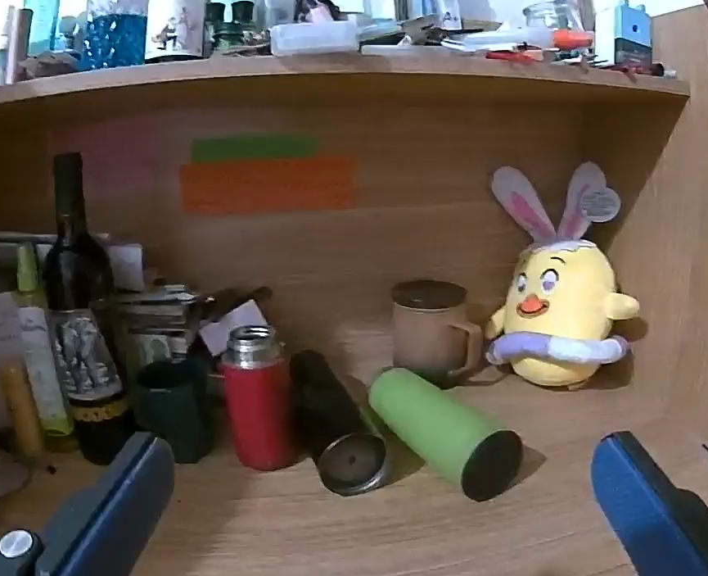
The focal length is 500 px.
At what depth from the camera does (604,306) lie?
521 millimetres

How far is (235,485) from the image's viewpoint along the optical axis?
0.421m

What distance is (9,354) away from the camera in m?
0.423

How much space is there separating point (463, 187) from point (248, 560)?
499mm

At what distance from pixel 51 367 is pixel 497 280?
0.558 meters

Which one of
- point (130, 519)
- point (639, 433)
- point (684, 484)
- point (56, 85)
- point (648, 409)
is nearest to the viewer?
point (130, 519)

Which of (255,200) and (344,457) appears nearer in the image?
(344,457)

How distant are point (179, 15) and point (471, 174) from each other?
1.339ft

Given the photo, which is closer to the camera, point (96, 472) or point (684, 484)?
point (684, 484)

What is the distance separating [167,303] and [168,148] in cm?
19.4

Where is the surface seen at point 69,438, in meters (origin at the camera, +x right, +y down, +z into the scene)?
(-0.303, 0.156, 0.453)

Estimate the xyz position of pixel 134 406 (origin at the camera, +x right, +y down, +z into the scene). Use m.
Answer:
(-0.213, 0.113, 0.444)

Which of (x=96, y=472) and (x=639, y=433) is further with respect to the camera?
(x=639, y=433)

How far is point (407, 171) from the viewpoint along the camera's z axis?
24.14 inches

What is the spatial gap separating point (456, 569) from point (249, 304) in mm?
355

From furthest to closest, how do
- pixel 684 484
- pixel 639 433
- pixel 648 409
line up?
pixel 648 409, pixel 639 433, pixel 684 484

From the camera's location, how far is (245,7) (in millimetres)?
423

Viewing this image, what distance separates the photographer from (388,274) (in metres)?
0.643

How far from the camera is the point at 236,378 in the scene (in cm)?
41.9

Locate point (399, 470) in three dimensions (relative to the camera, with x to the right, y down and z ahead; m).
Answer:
(0.041, 0.168, 0.442)

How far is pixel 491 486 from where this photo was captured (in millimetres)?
386

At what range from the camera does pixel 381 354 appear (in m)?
0.667

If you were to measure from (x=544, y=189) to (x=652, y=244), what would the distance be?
0.184 m
